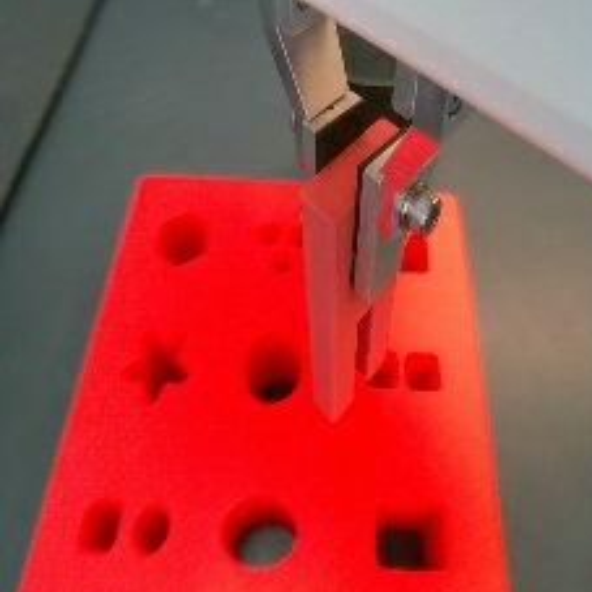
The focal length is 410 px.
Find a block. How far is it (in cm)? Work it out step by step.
Location: (196, 434)
Edge pixels: (69, 421), (486, 421)
Size in pixels = 486 − 69 = 417 px
Actual size ≈ 22.9 cm
Distance from the camera = focal length × actual size / size in pixels = 410 × 22.9 / 417 = 22.5 cm
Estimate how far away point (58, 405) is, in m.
0.275
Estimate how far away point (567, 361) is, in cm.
30.2
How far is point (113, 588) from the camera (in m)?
0.189
